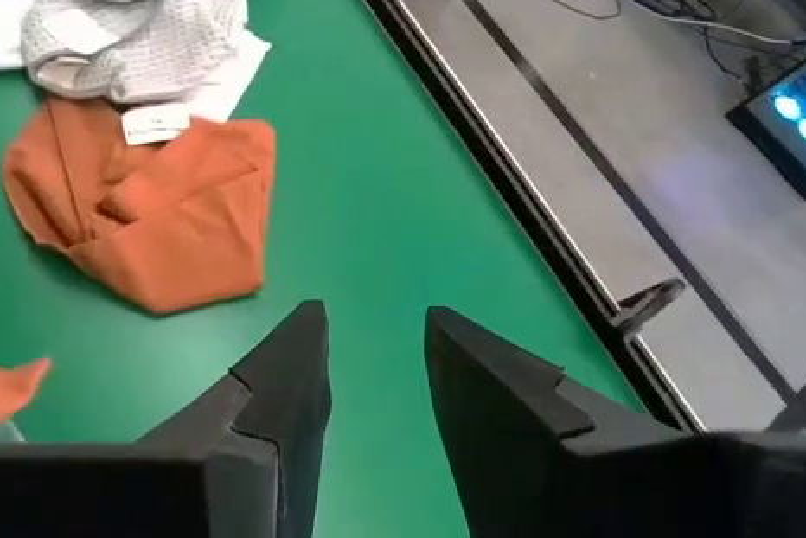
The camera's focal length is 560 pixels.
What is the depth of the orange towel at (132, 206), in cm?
39.0
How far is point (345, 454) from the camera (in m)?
0.38
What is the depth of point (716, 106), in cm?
231.3
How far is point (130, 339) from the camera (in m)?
0.37
